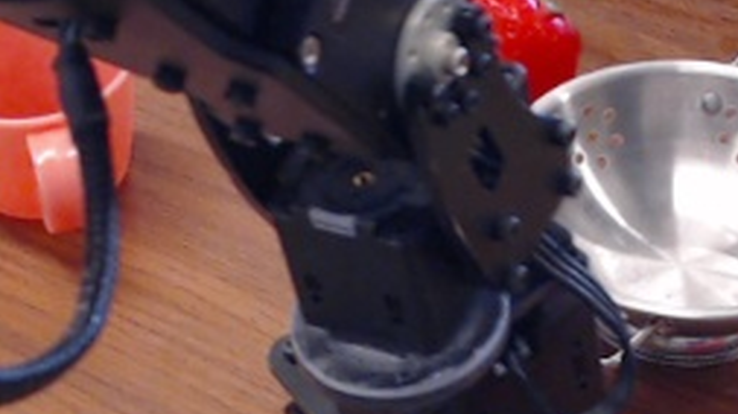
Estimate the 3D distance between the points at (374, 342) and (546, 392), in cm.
4.4
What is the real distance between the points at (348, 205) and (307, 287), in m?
0.022
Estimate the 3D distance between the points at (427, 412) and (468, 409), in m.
0.011
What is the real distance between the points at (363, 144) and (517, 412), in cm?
9.4
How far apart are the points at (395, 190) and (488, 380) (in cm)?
4.8
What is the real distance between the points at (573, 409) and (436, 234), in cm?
7.1
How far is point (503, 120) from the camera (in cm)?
28.3
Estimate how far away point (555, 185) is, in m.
0.311
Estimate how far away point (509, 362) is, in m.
0.325
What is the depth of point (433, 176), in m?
0.269
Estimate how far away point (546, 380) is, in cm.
33.6
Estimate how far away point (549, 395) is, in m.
0.340
